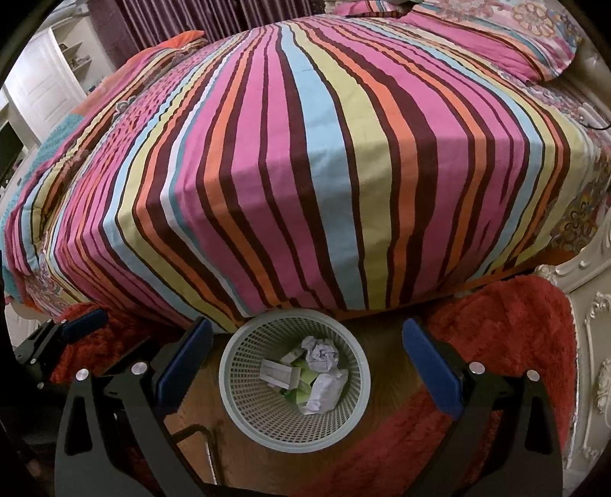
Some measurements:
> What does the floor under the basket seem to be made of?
Wood or wood-look laminate
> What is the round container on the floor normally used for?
Holding rubbish
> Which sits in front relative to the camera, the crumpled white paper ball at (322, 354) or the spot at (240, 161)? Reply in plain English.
The spot at (240, 161) is in front.
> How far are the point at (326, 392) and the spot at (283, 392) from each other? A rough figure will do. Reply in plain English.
Somewhere around 11 centimetres.
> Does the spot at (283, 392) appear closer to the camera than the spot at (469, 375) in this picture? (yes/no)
No
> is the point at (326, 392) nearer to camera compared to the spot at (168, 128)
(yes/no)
No
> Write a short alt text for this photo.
A gripper reaches over a waste basket on the floor beside a bed with a colourful striped cover.
